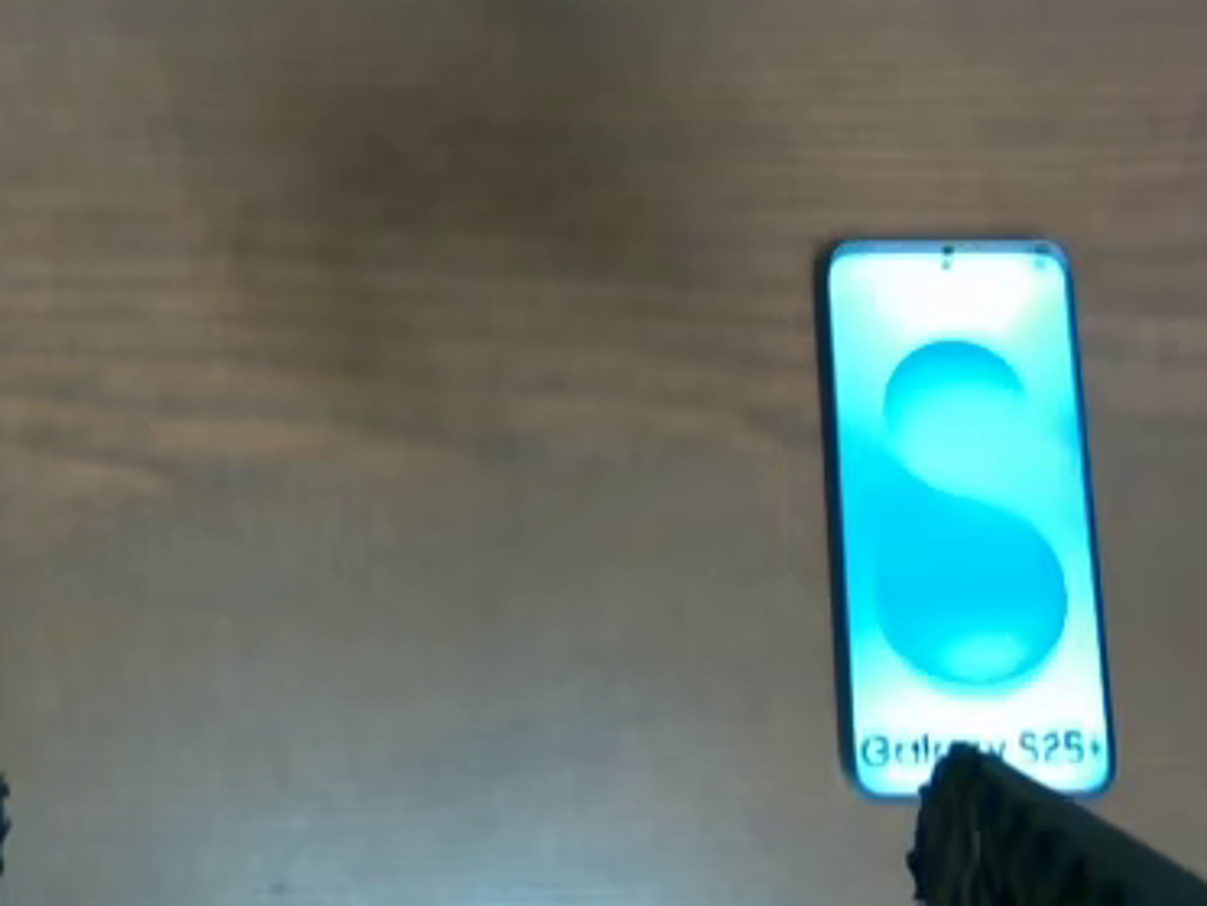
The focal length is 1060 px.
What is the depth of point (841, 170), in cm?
32.3
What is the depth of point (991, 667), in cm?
29.4
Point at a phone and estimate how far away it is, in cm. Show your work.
Pixel: (955, 427)
Endpoints: (832, 525), (1091, 510)
Apparent span = sqrt((1091 - 832)^2 + (525 - 510)^2) = 259 px
True span: about 7.6 cm
Distance from the camera = focal length * true span / apparent span = 1060 * 7.6 / 259 = 31.1 cm
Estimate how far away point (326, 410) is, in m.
0.307
